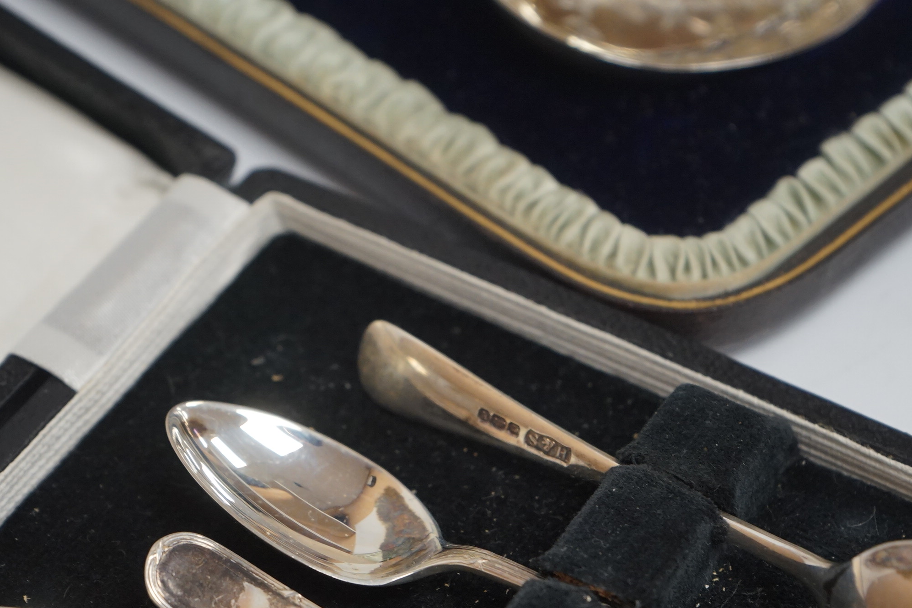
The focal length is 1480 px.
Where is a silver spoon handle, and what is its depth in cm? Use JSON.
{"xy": [512, 424], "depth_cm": 17.9}
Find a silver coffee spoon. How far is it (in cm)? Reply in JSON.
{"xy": [408, 545], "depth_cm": 17.1}
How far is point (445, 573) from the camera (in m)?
0.17
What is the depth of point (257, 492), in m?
0.17
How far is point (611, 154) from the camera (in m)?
0.21
